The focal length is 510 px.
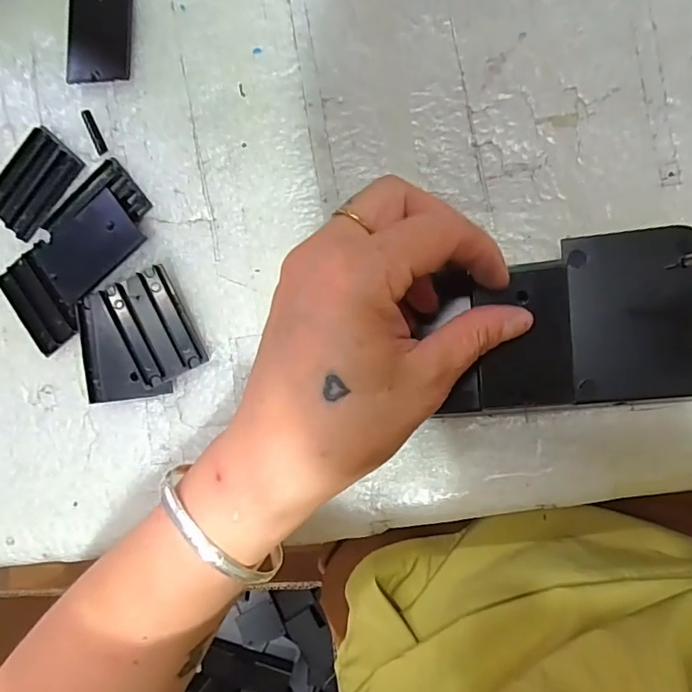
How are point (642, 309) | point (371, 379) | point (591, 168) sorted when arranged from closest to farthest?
point (371, 379), point (642, 309), point (591, 168)

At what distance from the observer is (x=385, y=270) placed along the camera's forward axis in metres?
0.16

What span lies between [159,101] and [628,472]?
0.30 metres

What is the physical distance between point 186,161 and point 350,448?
19.4cm

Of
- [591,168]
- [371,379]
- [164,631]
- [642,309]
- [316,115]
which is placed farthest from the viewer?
[316,115]

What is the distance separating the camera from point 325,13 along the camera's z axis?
10.55 inches

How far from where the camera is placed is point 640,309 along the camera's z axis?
21.1 centimetres

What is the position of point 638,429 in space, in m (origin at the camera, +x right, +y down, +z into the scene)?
(0.133, 0.038, 0.223)

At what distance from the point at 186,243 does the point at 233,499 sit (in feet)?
0.52

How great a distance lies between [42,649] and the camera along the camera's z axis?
201mm

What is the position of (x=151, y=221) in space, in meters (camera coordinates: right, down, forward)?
(-0.103, -0.065, 0.284)

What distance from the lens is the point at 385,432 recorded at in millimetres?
168

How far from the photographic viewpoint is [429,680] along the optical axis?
0.804 ft

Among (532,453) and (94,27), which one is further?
(94,27)

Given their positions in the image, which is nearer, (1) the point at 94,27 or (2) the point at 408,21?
(2) the point at 408,21

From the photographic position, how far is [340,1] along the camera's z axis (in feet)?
0.88

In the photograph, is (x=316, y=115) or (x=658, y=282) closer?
(x=658, y=282)

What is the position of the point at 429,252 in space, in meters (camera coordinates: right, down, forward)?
(0.028, -0.030, 0.169)

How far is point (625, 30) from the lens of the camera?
23.5 cm

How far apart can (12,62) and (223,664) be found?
1003 mm

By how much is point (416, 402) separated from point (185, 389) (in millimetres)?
150

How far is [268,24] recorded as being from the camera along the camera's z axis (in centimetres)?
27.3

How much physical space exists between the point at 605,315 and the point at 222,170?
0.20m
